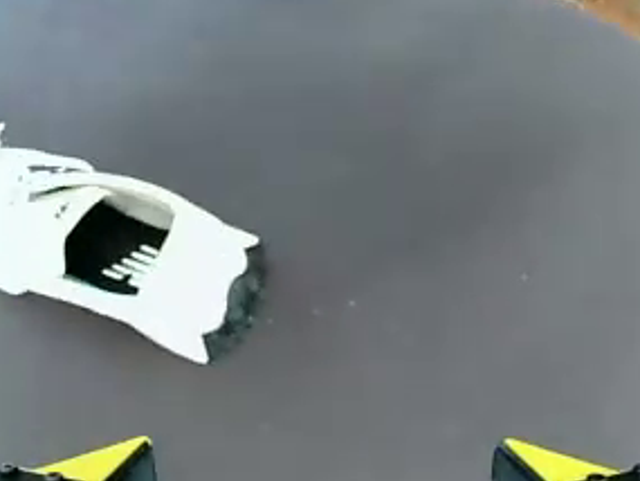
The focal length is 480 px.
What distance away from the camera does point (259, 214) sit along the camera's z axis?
33.7 centimetres

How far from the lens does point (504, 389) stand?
0.302 metres

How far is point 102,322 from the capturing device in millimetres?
317

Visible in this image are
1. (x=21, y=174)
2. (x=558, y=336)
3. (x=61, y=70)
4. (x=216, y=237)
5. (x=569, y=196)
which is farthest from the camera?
(x=61, y=70)

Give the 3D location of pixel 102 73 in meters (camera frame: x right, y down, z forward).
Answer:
(-0.193, -0.151, 0.374)

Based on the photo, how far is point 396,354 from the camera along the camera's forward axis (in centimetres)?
31.0

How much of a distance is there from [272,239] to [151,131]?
0.445 ft

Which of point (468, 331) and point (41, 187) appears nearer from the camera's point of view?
point (41, 187)

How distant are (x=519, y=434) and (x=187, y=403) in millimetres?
233

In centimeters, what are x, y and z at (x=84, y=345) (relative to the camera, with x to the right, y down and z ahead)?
(-17.3, 7.4, 31.2)

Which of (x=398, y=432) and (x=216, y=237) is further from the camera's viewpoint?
(x=398, y=432)

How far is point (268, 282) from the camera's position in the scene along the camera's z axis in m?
0.324

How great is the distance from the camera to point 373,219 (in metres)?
0.336

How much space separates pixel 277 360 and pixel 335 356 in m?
0.039

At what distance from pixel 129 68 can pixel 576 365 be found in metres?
0.435

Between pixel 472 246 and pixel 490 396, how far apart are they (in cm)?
10.8

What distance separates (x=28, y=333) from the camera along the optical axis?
0.314 m

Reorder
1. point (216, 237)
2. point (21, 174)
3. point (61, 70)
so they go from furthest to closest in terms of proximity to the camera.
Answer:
point (61, 70) → point (21, 174) → point (216, 237)

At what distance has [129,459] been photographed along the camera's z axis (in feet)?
0.292

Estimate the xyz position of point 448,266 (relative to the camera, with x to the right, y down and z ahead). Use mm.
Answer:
(90, 18, 326)

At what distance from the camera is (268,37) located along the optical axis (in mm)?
380

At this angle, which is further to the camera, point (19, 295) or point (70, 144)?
point (70, 144)

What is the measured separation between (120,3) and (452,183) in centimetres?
35.5
